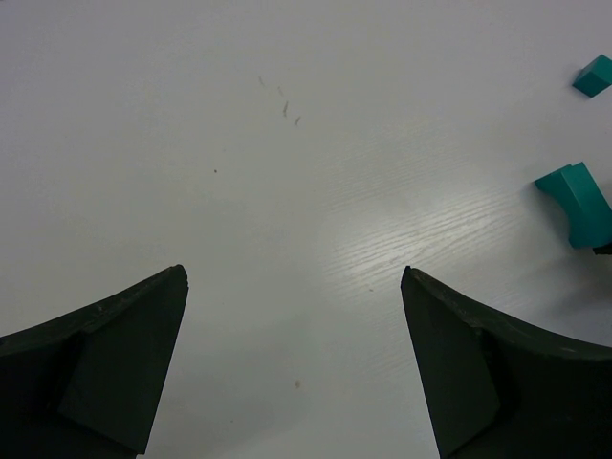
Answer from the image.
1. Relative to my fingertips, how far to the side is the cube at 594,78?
0.30 m to the right, approximately.
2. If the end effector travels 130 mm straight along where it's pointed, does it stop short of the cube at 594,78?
Yep.
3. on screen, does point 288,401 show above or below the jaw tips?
In the picture, point 288,401 is below the jaw tips.
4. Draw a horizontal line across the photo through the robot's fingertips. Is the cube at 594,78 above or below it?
The cube at 594,78 appears above the robot's fingertips in the photo.
